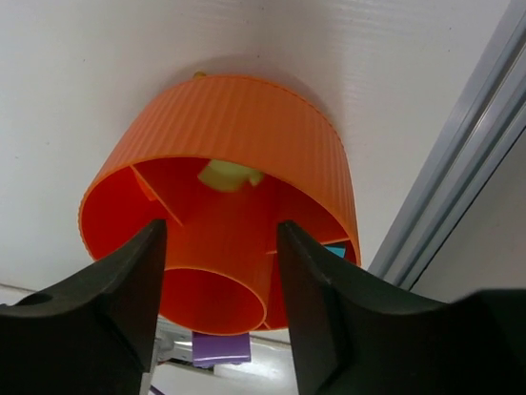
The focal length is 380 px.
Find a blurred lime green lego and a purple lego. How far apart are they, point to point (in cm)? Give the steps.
Blurred lime green lego: at (226, 174), depth ≈ 20.0 cm
Purple lego: at (221, 349), depth ≈ 20.3 cm
Gap in the image plane ≈ 9.6 cm
Depth gap = 20.3 - 20.0 = 0.3 cm
Straight-line distance = sqrt(gap in the image plane^2 + depth gap^2) = sqrt(9.6^2 + 0.3^2) = 9.6 cm
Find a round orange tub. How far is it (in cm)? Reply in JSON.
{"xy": [231, 133], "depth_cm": 16.0}
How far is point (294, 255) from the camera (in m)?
0.11
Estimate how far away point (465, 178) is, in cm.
28.3
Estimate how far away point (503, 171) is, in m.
0.28
